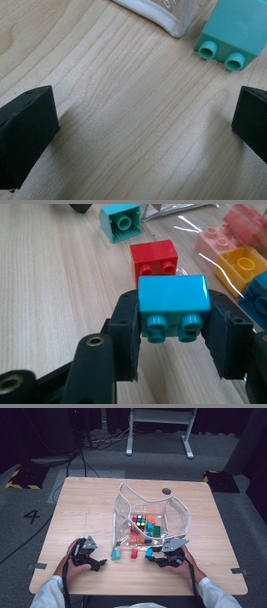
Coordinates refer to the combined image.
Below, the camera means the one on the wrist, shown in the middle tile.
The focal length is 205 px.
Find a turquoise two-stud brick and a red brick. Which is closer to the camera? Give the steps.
Turquoise two-stud brick: at (172, 299), depth ~ 8.1 cm
Red brick: at (153, 256), depth ~ 14.2 cm
Compare the depths: 8.1 < 14.2
Closer: turquoise two-stud brick
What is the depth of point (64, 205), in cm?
23.2
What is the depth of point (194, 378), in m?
0.126
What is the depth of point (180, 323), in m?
0.084
